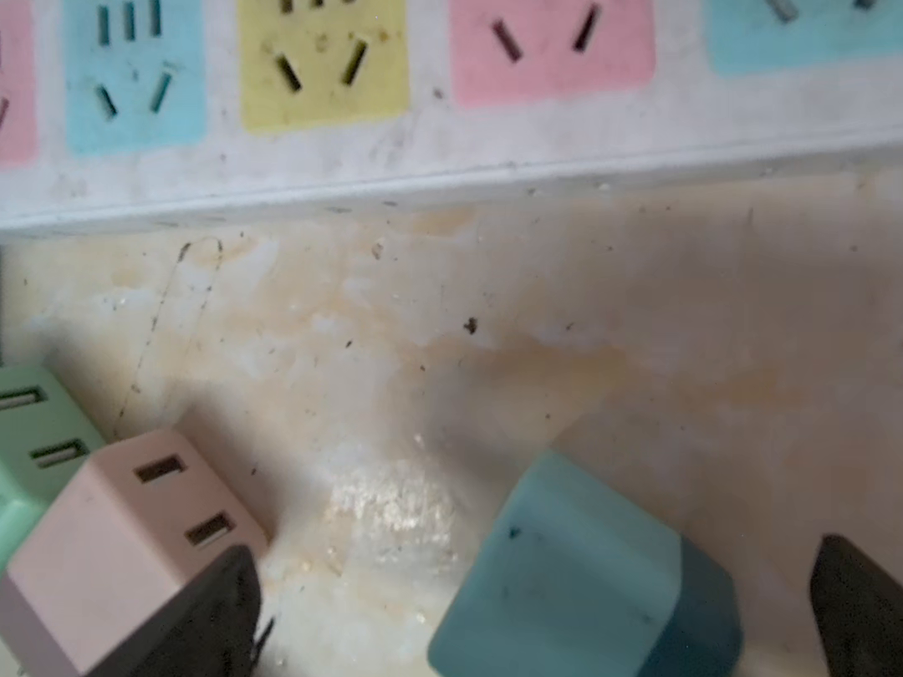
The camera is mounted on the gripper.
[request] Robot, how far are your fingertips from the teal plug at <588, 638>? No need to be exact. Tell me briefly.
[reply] Approximately 16 millimetres.
